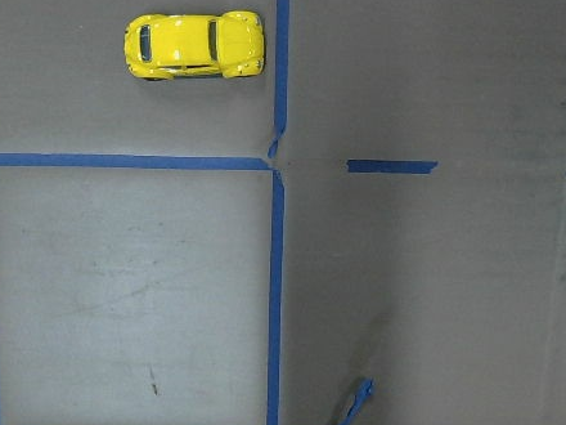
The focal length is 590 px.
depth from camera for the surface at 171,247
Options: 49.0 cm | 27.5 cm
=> 49.0 cm
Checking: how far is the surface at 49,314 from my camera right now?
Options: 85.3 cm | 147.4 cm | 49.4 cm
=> 49.4 cm
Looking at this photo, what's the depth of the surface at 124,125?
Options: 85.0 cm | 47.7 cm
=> 47.7 cm
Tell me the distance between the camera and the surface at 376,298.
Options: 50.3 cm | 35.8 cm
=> 50.3 cm
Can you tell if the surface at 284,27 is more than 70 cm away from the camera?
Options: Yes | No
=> No
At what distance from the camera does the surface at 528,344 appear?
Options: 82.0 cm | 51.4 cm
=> 51.4 cm
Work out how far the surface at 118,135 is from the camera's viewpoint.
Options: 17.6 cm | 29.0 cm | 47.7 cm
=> 47.7 cm
